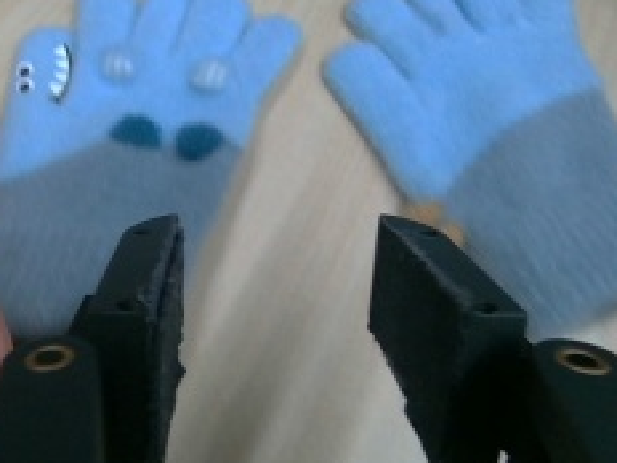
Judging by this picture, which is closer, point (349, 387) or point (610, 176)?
point (349, 387)

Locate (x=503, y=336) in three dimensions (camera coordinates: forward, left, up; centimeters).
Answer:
(7.4, -2.3, -1.3)

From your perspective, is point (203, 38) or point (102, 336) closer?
point (102, 336)

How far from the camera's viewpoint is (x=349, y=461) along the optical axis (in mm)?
141

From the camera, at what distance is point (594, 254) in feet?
0.507

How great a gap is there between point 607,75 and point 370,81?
83mm

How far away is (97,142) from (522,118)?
123 mm

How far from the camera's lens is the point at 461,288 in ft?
0.257

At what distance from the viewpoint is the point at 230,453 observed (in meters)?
0.137

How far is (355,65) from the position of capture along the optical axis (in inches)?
7.39

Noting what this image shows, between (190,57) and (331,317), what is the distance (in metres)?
0.091

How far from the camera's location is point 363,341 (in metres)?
0.154

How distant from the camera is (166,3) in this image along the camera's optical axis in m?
0.188

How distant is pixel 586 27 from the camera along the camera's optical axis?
21.6 cm

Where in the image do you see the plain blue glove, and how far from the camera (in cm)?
(495,107), 17.9 cm

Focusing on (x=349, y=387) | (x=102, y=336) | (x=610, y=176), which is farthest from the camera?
(x=610, y=176)

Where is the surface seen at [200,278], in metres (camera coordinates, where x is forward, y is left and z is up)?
(0.155, 0.029, -0.013)

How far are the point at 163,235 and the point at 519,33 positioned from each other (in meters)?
0.152
